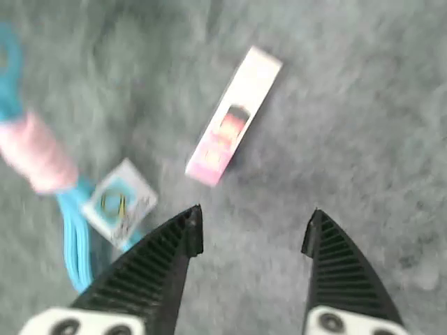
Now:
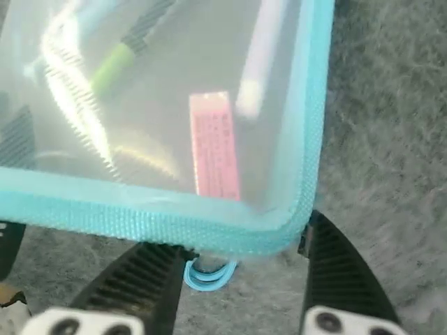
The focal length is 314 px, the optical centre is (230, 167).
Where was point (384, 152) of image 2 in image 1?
[374, 22]
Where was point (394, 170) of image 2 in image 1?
[387, 52]
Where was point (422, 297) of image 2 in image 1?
[421, 255]
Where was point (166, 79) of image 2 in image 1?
out of view
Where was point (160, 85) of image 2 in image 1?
out of view
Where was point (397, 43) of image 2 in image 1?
out of view
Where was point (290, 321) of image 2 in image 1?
[236, 288]
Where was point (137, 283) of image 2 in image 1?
on the gripper
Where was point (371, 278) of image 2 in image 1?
on the gripper
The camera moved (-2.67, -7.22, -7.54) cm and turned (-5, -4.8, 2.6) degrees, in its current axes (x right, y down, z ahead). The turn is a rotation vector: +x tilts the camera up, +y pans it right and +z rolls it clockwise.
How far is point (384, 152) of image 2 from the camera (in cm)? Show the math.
Match in image 1: (374, 22)
Lens distortion: small
With the camera's turn undone = (374, 22) rotated by (5, 4.8, -2.6) degrees = (407, -28)
Shift in y = -28 - 152 = -180 px
Pixels from centre = -28 - 167 = -195 px
Depth = (focal length * move down - pixels from centre * move ahead) / shift = (314 * (-7.22) - (-195) * (-7.54)) / (-180) = (-2267.08 - 1470.3) / (-180) = -3737.38 / (-180) = 20.8 cm
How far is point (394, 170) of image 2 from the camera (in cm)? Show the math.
Match in image 1: (387, 52)
Lens distortion: small
With the camera's turn undone = (387, 52) rotated by (5, 4.8, -2.6) degrees = (422, 5)
Shift in y = 5 - 170 = -165 px
Pixels from centre = 5 - 167 = -162 px
Depth = (focal length * move down - pixels from centre * move ahead) / shift = (314 * (-7.22) - (-162) * (-7.54)) / (-165) = (-2267.08 - 1221.48) / (-165) = -3488.56 / (-165) = 21.1 cm
